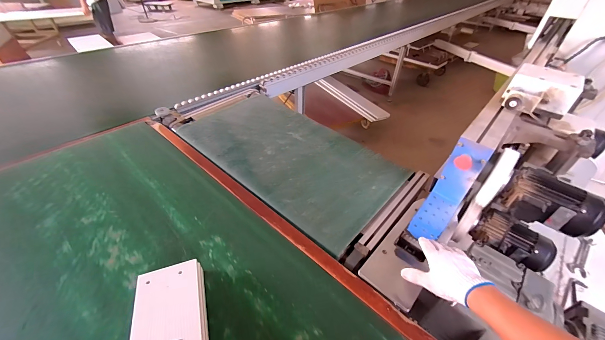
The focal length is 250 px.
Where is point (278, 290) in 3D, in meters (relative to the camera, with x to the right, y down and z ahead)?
(-0.057, 0.283, 0.600)

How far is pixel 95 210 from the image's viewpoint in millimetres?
758

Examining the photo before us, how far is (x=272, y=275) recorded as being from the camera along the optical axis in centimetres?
62.5

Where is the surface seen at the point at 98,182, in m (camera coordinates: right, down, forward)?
(-0.666, 0.040, 0.831)

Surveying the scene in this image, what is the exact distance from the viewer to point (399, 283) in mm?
637

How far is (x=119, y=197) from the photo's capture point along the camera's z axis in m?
0.801

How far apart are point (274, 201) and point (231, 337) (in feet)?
1.242

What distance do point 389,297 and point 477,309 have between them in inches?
7.89

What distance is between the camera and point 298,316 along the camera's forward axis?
1.830 ft

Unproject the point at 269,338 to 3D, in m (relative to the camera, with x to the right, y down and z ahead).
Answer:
(-0.068, 0.347, 0.522)

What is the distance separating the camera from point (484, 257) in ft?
2.282

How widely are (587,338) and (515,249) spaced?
0.250 m

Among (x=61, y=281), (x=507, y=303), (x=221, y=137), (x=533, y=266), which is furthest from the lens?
(x=221, y=137)

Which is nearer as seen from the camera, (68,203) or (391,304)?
(391,304)

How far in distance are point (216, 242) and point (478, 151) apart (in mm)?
725

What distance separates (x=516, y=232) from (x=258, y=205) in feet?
2.615

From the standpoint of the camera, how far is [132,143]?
101.6cm

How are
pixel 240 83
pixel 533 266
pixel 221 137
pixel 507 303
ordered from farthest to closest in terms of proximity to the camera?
pixel 240 83, pixel 221 137, pixel 533 266, pixel 507 303

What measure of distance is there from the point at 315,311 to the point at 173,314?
29.0cm

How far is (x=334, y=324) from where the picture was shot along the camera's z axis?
0.544 meters

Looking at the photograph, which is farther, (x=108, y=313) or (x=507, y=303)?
(x=108, y=313)

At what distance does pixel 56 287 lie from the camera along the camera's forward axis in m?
0.582

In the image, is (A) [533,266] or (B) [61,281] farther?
(A) [533,266]
